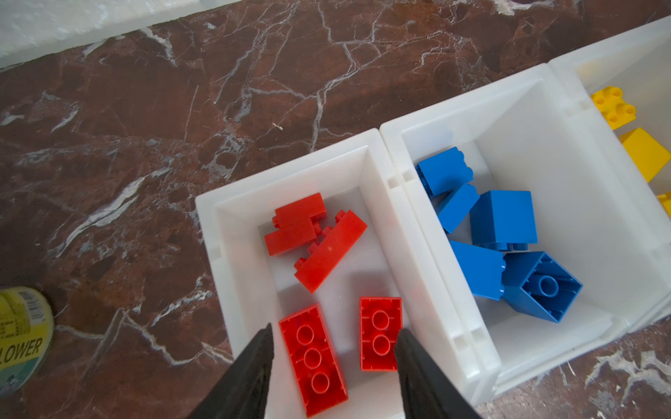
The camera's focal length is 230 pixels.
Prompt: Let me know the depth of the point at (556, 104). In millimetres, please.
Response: 150 millimetres

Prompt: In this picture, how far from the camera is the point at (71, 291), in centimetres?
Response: 21.1 centimetres

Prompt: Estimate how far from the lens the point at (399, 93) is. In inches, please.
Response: 9.5 inches

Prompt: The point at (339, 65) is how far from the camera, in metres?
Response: 0.250 metres

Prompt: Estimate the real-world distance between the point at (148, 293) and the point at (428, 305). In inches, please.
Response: 9.1 inches

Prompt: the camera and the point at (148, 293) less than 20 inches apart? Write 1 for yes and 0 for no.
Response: 1

